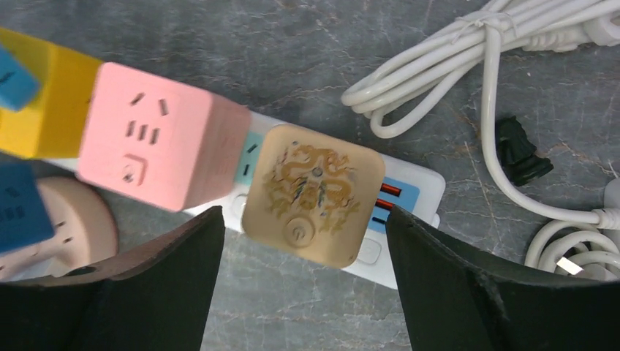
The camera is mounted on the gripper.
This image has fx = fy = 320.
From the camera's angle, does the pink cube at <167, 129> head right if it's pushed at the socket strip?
yes
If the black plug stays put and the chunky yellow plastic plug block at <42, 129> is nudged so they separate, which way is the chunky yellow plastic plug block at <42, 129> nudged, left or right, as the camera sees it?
left
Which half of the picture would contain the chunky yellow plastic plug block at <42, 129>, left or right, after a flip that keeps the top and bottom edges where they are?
right
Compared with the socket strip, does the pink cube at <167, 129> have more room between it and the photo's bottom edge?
yes
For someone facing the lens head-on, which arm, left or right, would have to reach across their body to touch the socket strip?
right
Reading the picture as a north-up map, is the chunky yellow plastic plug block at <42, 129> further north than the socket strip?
yes
